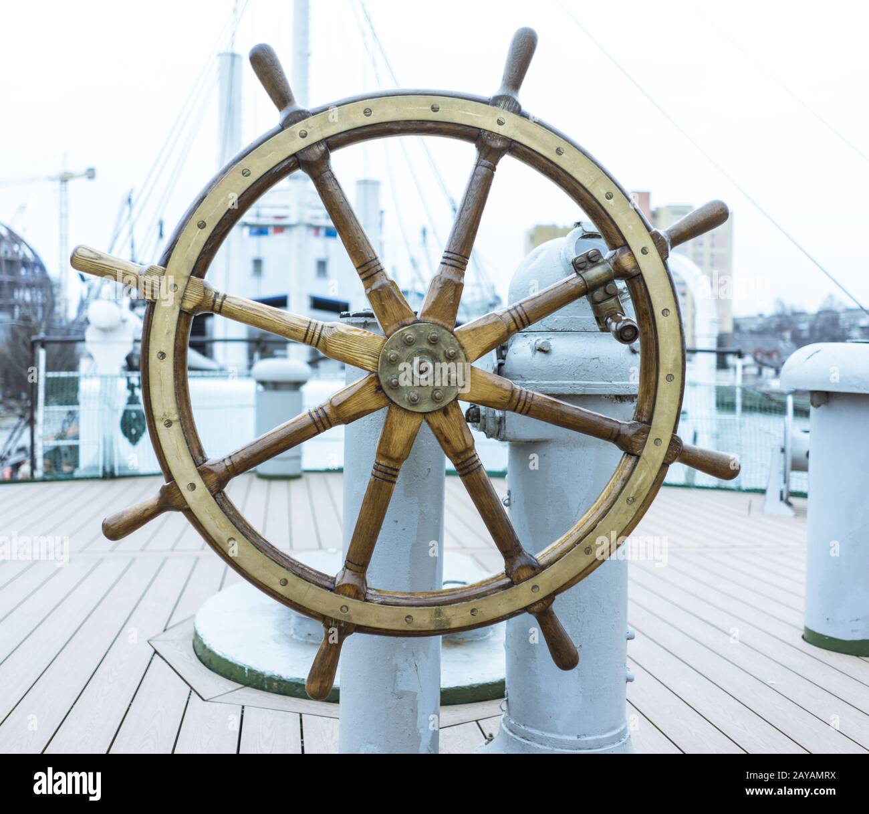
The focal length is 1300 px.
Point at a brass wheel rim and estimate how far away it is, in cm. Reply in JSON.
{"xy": [494, 588], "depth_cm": 230.5}
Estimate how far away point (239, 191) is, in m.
2.237
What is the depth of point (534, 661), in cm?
268.6
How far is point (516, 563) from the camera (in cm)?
231.2
